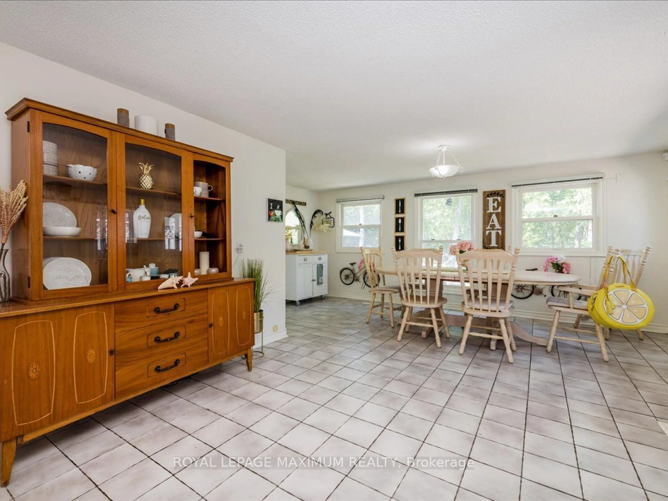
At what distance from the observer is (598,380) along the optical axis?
2697mm

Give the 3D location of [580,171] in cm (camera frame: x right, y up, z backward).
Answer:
(350, 112, -466)

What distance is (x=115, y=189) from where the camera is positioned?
2.00m

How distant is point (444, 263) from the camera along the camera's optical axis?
574 cm

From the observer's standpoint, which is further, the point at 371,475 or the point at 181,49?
the point at 181,49

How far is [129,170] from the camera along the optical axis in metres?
2.15

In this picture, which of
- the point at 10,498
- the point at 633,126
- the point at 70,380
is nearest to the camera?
the point at 10,498

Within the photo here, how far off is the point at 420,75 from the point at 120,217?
7.30 ft

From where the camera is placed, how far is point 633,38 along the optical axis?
6.00ft

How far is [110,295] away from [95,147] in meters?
0.93

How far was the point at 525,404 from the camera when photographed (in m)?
2.29

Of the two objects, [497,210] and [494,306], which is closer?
[494,306]

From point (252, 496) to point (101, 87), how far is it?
2.73 metres

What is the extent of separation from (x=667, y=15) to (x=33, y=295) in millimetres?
3556

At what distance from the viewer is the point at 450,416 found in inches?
83.0

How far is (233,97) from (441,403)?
2.79 meters

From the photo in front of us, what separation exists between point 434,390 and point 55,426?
2.40 meters

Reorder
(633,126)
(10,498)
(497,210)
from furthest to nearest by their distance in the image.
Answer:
(497,210), (633,126), (10,498)

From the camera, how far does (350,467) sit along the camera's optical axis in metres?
1.62

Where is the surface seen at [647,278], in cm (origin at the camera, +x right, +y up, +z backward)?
(406, -37, -427)

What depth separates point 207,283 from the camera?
8.31 feet

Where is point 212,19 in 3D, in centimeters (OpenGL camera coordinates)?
(-63, 119, -162)

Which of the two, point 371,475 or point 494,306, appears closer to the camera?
point 371,475
